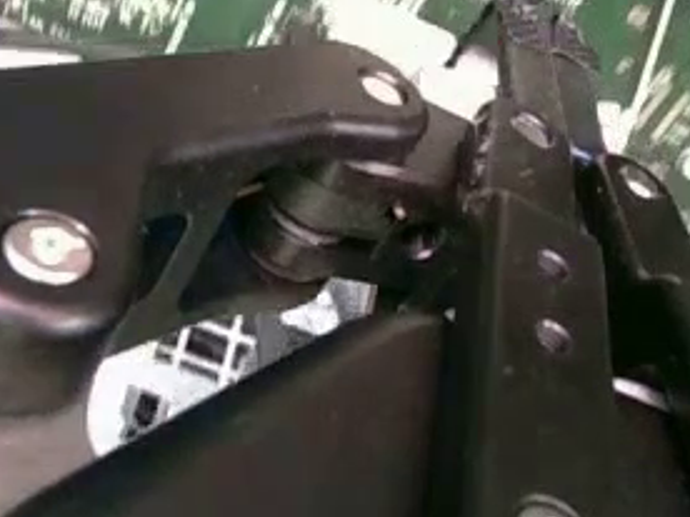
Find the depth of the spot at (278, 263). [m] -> Approx. 0.11 m
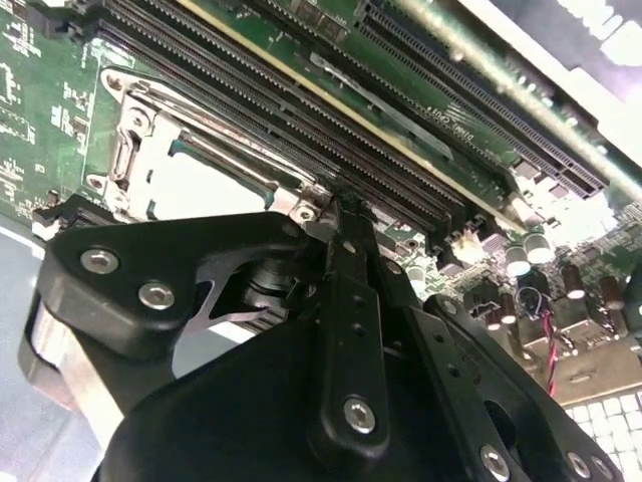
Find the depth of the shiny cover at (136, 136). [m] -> Approx. 0.15 m
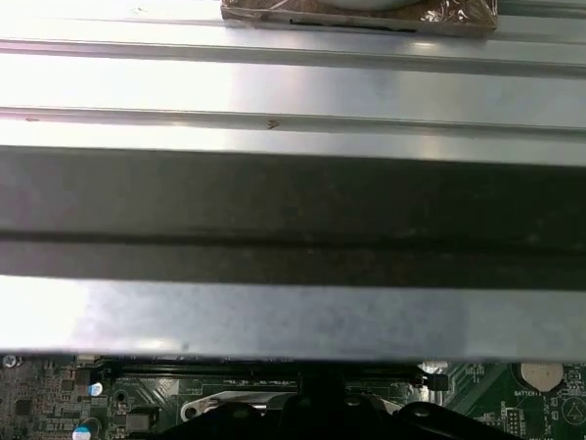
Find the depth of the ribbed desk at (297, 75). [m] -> Approx. 0.22 m
